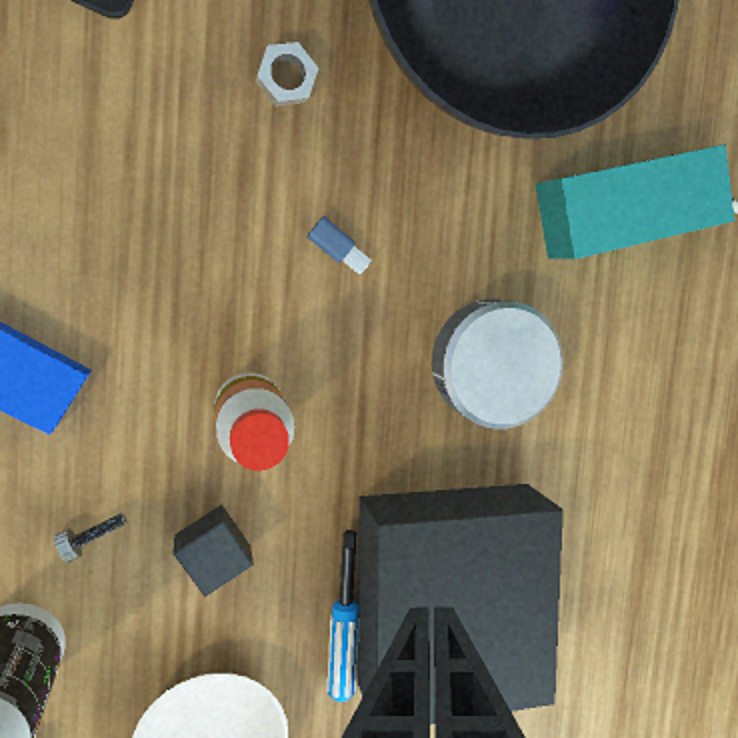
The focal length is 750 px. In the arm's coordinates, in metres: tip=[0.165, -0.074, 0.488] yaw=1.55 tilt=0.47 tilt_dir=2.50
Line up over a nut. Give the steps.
Nut: pixel (297, 59)
Where the gripper would land: (254, 339)
Gap right in the picture ≈ 0.031 m
Gap up in the picture ≈ 0.170 m
Picture right, in the arm's axes = (cos(yaw), sin(yaw)) = (cos(1.55), sin(1.55)) = (0.021, 1.000)
Picture up, in the arm's axes = (-sin(yaw), cos(yaw)) = (-1.000, 0.021)
Move = gap right × picture right + gap up × picture up = 0.031 × (0.021, 1.000) + 0.170 × (-1.000, 0.021) = (-0.169, 0.035) m
Goal = tip + move = (0.165, -0.074) + (-0.169, 0.035) = (-0.004, -0.039) m
Length of the move = √((-0.169)² + 0.035²) = 0.173 m
Lined up already (within 0.02 m)? 0.173 ≥ 0.02, so no
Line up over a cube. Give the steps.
Cube: pixel (213, 551)
Where the gripper would land: (254, 339)
Gap right in the picture ≈ -0.032 m
Gap up in the picture ≈ -0.123 m
Picture right, in the arm's axes = (cos(yaw), sin(yaw)) = (cos(1.55), sin(1.55)) = (0.021, 1.000)
Picture up, in the arm's axes = (-sin(yaw), cos(yaw)) = (-1.000, 0.021)
Move = gap right × picture right + gap up × picture up = -0.032 × (0.021, 1.000) + (-0.123) × (-1.000, 0.021) = (0.122, -0.035) m
Goal = tip + move = (0.165, -0.074) + (0.122, -0.035) = (0.287, -0.109) m
Length of the move = √(0.122² + (-0.035)²) = 0.127 m
Lined up already (within 0.02 m)? 0.127 ≥ 0.02, so no
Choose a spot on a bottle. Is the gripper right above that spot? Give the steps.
Bottle: pixel (253, 421)
Where the gripper would land: (254, 339)
Gap right in the picture ≈ -0.008 m
Gap up in the picture ≈ -0.030 m
Picture right, in the arm's axes = (cos(yaw), sin(yaw)) = (cos(1.55), sin(1.55)) = (0.021, 1.000)
Picture up, in the arm's axes = (-sin(yaw), cos(yaw)) = (-1.000, 0.021)
Move = gap right × picture right + gap up × picture up = -0.008 × (0.021, 1.000) + (-0.030) × (-1.000, 0.021) = (0.030, -0.009) m
Goal = tip + move = (0.165, -0.074) + (0.030, -0.009) = (0.195, -0.083) m
Length of the move = √(0.030² + (-0.009)²) = 0.031 m
Lined up (within 0.02 m)? 0.031 ≥ 0.02, so no
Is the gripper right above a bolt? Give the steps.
Bolt: pixel (77, 541)
Where the gripper would land: (254, 339)
Gap right in the picture ≈ -0.111 m
Gap up in the picture ≈ -0.114 m
Picture right, in the arm's axes = (cos(yaw), sin(yaw)) = (cos(1.55), sin(1.55)) = (0.021, 1.000)
Picture up, in the arm's axes = (-sin(yaw), cos(yaw)) = (-1.000, 0.021)
Move = gap right × picture right + gap up × picture up = -0.111 × (0.021, 1.000) + (-0.114) × (-1.000, 0.021) = (0.112, -0.113) m
Goal = tip + move = (0.165, -0.074) + (0.112, -0.113) = (0.277, -0.187) m
Length of the move = √(0.112² + (-0.113)²) = 0.159 m
Lined up (within 0.02 m)? 0.159 ≥ 0.02, so no
